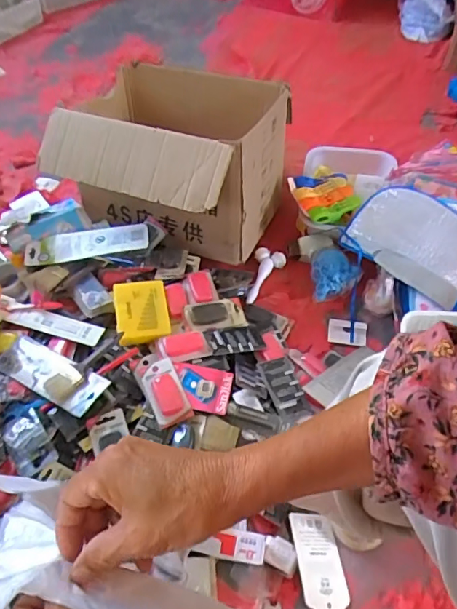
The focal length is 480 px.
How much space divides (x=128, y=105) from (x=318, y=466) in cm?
93.5

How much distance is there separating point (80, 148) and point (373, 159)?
0.691 metres

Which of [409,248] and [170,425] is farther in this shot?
[409,248]

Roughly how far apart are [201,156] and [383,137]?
2.389 ft

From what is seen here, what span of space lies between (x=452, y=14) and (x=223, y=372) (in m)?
1.556

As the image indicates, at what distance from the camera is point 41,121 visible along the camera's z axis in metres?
1.348

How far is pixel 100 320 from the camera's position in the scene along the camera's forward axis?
2.962ft

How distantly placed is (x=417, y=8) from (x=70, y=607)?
1.980 m

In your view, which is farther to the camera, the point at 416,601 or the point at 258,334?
the point at 258,334

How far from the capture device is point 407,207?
3.201ft

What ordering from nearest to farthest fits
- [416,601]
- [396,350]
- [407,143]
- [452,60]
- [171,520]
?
1. [171,520]
2. [396,350]
3. [416,601]
4. [407,143]
5. [452,60]

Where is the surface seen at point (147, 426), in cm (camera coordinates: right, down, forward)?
(-12.5, 18.8, 74.6)

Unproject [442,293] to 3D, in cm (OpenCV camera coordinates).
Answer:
(40.8, -2.1, 92.4)

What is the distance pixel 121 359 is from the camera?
2.656 feet

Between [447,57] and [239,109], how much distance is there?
901 millimetres

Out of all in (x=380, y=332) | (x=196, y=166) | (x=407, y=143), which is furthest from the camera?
(x=407, y=143)

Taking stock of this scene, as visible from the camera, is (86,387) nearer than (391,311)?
Yes

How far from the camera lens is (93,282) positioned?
909 mm

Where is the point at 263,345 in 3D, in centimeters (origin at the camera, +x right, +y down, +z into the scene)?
(6.3, 7.2, 86.1)

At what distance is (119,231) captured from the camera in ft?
3.106

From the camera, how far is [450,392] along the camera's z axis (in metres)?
0.280

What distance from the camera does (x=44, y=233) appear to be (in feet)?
3.120

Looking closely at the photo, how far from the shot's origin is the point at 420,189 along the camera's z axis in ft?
3.368
